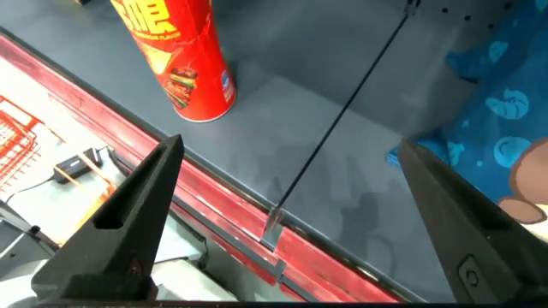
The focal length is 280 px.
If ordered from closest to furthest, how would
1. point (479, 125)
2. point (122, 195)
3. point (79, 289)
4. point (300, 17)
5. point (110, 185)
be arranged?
point (79, 289) → point (122, 195) → point (479, 125) → point (300, 17) → point (110, 185)

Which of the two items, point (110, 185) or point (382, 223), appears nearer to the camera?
point (382, 223)

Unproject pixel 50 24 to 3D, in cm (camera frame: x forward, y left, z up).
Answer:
(36.5, 29.0, 16.6)

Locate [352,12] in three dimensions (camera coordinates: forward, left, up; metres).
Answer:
(0.341, -0.095, 0.169)

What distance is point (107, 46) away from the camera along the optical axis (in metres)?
0.345

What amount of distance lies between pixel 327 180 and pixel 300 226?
0.154 feet

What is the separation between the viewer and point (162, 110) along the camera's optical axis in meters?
0.301

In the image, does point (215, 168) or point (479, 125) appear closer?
point (479, 125)

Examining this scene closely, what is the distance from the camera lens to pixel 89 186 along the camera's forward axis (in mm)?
1169

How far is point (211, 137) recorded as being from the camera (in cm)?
27.9

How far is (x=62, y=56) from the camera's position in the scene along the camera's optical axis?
34.4 centimetres

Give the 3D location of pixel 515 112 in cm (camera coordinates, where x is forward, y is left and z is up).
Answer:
(16.3, -14.0, 2.3)

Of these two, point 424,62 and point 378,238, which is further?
point 424,62

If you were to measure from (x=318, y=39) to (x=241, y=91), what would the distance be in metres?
0.111

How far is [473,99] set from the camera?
0.200 metres

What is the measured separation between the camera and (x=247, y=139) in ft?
0.902

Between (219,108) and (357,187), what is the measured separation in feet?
0.487

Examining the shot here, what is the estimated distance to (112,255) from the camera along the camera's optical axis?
68mm

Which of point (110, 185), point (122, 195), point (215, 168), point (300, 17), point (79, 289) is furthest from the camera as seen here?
point (110, 185)

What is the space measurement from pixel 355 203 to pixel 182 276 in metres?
0.747

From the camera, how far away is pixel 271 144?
0.887 ft

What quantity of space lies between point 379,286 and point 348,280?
0.077 ft

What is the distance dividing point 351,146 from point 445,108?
4.03 inches
